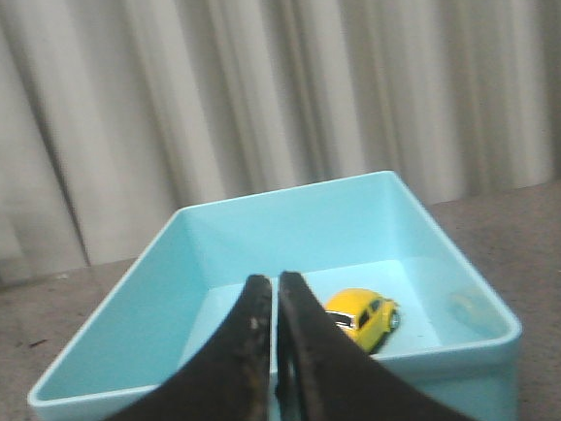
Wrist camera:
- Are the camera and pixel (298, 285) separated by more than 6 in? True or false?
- False
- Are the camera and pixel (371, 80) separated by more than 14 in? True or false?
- True
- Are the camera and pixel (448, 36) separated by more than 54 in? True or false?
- False
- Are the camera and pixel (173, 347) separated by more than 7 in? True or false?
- True
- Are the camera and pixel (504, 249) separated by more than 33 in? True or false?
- False
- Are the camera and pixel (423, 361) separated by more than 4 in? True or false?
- True
